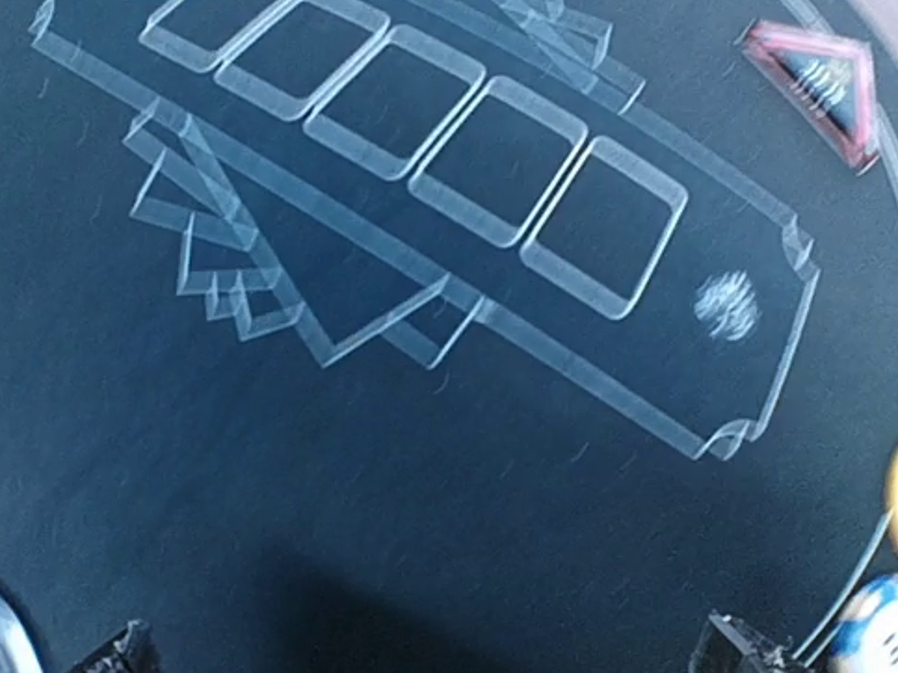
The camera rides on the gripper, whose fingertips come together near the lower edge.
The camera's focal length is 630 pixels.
Input: Identify whether the end effector should move up or down in the wrist image to point at the blue-striped chip near (884, 646). Use a full sentence.
Output: The gripper, to aim squarely at the blue-striped chip near (884, 646), must move in the image down.
Input: Identify whether the end effector should move up or down in the wrist image to point at the red triangle marker. Use a full sentence.
Output: The gripper, to aim squarely at the red triangle marker, must move in the image up.
Input: find the forward offset of the red triangle marker from the fingertips along the gripper's axis
Use a full sentence.
Output: Along the tool axis, the red triangle marker sits beyond the tool tip by 15.7 cm.
Input: Checking alignment with the blue-striped chip near (884, 646): does the arm go left or right? Use a full sentence.
Output: In this image, the blue-striped chip near (884, 646) sits on the gripper's right.
